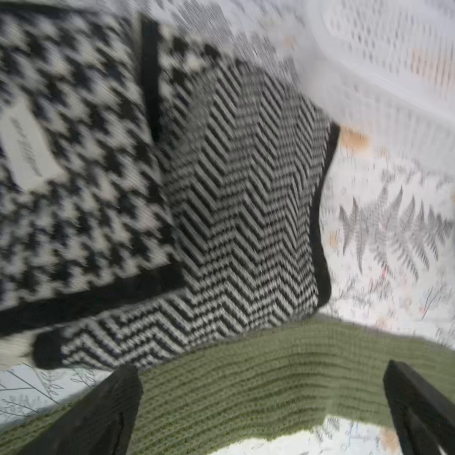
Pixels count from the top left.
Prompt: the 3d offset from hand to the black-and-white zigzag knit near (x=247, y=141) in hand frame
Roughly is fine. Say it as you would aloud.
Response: left: one centimetre, up: five centimetres and forward: sixteen centimetres

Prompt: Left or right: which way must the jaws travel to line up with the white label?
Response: left

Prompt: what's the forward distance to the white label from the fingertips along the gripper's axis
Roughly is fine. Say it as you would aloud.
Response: twelve centimetres

